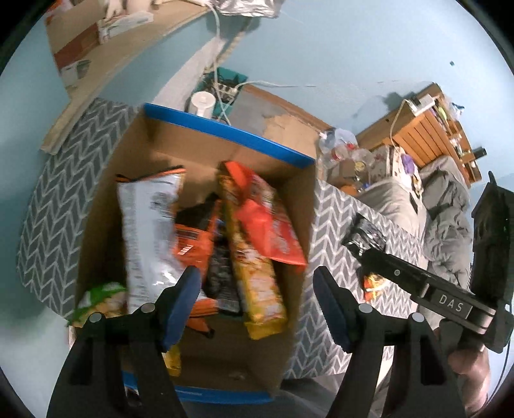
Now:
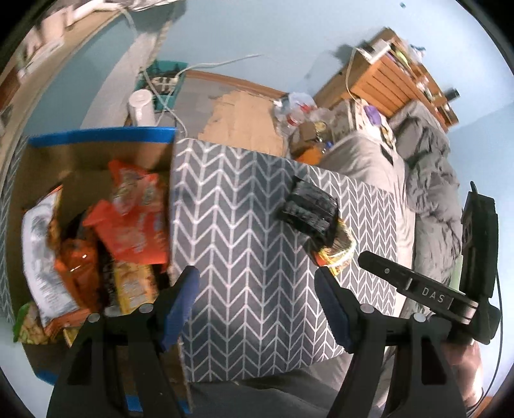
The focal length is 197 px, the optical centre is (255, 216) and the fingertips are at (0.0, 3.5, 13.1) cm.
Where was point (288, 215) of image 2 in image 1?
[352, 244]
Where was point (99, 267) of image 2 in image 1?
[209, 260]
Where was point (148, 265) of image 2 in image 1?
[274, 265]
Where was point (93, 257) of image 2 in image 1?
[209, 249]
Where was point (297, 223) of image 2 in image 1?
[356, 252]
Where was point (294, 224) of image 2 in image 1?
[354, 251]
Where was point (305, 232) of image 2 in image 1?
[359, 260]
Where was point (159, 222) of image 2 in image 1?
[293, 233]
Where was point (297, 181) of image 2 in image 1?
[360, 217]
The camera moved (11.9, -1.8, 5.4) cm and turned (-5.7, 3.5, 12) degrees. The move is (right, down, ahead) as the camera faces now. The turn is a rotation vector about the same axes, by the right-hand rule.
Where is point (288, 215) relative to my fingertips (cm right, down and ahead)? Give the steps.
In image 1: (352, 244)
Lens distortion: too large to triangulate
Depth by eye ≈ 30.5 cm
Right of the camera = (x − centre x) × depth ÷ focal length = (288 − 255) × 30.5 ÷ 197 = 5.1 cm
Down from the camera = (y − centre y) × depth ÷ focal length = (215 − 216) × 30.5 ÷ 197 = -0.2 cm
Offset = (right, down, depth) − fingertips = (5.1, -0.2, 30.5) − (0.0, 3.5, 13.1) = (5.1, -3.7, 17.4) cm
Between the fingers? no
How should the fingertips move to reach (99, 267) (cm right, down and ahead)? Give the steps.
In image 1: (209, 260)
Lens distortion: too large to triangulate
Depth by eye ≈ 16.4 cm
Right of the camera ≈ -17.4 cm
Down from the camera ≈ 5.7 cm
Offset = (right, down, depth) − fingertips = (-17.4, 5.7, 16.4) − (0.0, 3.5, 13.1) = (-17.4, 2.2, 3.3) cm
Between the fingers? no
